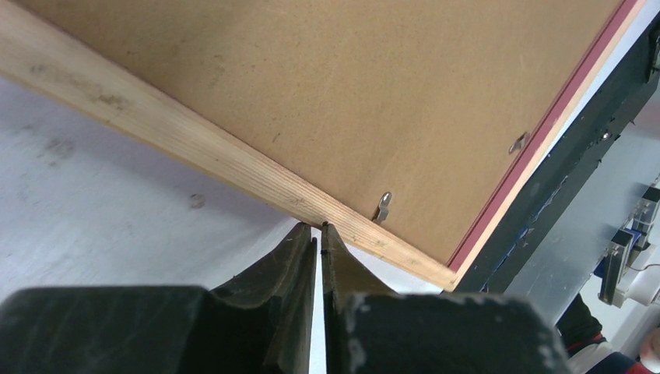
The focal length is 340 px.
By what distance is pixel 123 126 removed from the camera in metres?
0.098

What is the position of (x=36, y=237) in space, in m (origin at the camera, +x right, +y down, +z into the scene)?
(-0.091, 0.014, 0.104)

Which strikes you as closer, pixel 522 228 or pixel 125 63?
pixel 125 63

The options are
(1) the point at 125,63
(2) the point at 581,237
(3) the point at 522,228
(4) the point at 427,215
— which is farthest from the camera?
(2) the point at 581,237

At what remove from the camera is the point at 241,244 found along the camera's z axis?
15.1 centimetres

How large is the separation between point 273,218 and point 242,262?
25mm

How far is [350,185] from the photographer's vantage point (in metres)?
0.174

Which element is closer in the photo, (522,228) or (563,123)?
(563,123)

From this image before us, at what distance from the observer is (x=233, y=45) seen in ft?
0.369

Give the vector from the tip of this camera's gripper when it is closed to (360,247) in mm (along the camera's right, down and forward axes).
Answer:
(24, 15, 41)

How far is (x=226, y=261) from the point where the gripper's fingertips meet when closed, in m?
0.043

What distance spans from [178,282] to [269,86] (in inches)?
3.49

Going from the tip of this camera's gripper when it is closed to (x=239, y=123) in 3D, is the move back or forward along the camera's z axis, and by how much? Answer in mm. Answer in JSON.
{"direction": "back", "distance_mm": 24}

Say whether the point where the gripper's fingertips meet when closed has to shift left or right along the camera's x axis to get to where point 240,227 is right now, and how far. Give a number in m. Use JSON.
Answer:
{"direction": "left", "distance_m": 0.033}

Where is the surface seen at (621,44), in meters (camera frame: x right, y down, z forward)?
(0.272, -0.135, 0.308)

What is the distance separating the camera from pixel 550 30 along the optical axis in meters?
0.228

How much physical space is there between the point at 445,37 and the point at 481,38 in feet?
0.106

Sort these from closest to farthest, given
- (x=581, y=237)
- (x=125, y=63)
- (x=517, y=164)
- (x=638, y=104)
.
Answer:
(x=125, y=63) < (x=517, y=164) < (x=638, y=104) < (x=581, y=237)

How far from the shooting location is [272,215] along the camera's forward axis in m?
0.155

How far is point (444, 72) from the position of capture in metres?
0.181

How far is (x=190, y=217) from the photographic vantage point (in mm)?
132

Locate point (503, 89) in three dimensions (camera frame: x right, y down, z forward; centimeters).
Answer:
(11.8, -6.8, 22.4)

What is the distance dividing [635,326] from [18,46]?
4.439 ft

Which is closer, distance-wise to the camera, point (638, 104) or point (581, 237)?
point (638, 104)

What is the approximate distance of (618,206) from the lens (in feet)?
1.957

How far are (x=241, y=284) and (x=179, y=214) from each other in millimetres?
63

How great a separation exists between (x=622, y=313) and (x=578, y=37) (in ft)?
3.573
